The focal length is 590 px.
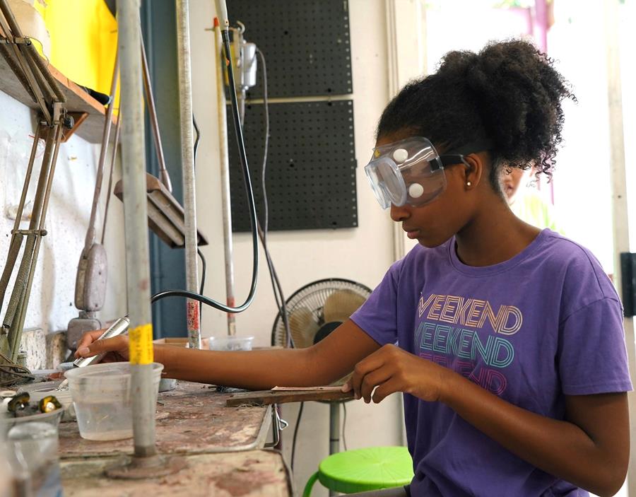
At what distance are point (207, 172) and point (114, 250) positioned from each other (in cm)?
55

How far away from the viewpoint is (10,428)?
715mm

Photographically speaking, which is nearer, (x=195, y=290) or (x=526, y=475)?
(x=526, y=475)

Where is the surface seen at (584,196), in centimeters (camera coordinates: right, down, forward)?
(119, -23, 262)

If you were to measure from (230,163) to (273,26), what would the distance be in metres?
0.62

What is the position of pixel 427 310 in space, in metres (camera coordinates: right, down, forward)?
(0.22, 0.12, 1.19)

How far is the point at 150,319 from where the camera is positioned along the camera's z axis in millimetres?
646

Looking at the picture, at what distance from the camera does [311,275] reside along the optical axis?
101 inches

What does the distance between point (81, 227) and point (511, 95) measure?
142cm

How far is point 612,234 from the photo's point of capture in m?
2.44

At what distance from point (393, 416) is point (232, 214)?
1.12 meters

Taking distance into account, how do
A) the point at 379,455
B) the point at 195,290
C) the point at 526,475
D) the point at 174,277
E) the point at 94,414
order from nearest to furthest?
the point at 94,414
the point at 526,475
the point at 195,290
the point at 379,455
the point at 174,277

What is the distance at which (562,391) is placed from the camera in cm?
101

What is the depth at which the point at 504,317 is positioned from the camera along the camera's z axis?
104 centimetres

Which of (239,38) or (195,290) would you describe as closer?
(195,290)

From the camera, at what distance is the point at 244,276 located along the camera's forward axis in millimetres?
2568

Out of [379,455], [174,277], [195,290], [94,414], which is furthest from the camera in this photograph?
[174,277]

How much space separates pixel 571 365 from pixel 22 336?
1226mm

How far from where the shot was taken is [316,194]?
8.38ft

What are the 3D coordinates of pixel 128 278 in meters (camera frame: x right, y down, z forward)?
(-0.20, 0.03, 0.63)

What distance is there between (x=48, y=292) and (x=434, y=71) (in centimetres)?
119

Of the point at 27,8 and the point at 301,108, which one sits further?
the point at 301,108

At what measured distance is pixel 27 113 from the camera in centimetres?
153
